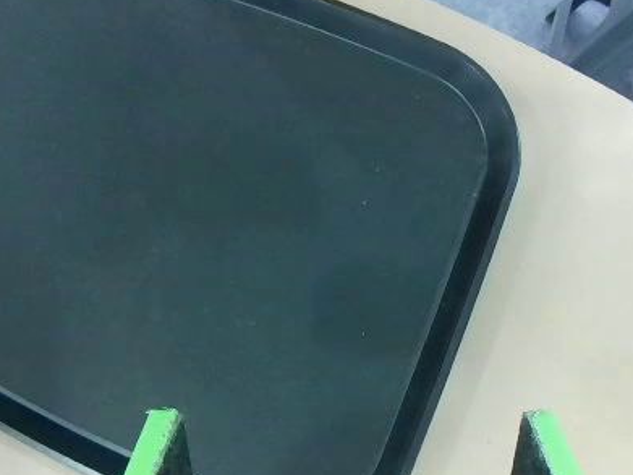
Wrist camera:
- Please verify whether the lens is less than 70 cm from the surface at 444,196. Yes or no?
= Yes
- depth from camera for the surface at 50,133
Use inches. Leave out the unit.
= 11.5
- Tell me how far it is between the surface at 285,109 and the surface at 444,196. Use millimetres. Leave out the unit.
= 93
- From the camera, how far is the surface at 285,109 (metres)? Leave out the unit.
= 0.297
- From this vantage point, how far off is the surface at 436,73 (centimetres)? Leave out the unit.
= 30.2
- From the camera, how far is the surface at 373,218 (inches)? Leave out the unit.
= 11.4
